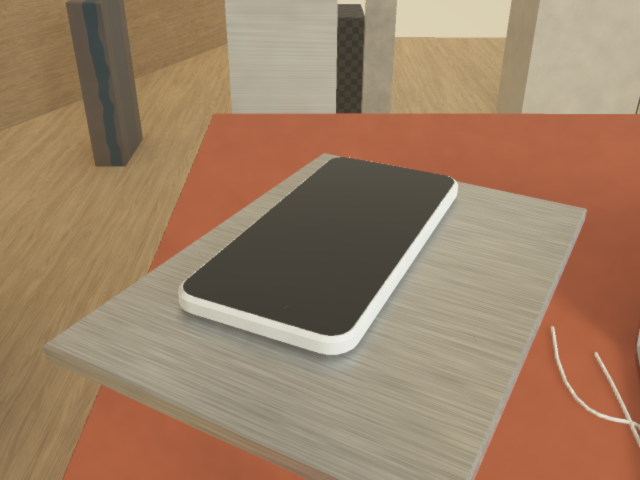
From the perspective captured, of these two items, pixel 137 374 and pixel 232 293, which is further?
pixel 232 293

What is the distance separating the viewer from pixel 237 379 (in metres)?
0.214

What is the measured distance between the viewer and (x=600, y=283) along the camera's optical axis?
2.258ft

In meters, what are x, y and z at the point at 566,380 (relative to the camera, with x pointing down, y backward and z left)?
(0.120, -0.552, -0.210)

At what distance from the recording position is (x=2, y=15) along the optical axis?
2819 mm

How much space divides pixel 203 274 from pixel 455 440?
0.379 ft

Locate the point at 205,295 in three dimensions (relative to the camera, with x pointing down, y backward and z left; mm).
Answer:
(21, -241, 43)

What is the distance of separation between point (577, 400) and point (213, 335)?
0.402 meters

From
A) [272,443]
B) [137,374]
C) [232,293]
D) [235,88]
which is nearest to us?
[272,443]

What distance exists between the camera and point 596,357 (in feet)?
1.902

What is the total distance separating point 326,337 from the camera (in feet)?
0.723

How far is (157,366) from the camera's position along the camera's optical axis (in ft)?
0.719

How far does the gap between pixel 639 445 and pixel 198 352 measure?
40.7cm

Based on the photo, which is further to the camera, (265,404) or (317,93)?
(317,93)

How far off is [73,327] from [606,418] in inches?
17.20

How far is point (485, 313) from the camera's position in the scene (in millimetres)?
246

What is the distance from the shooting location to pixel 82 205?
7.509 ft
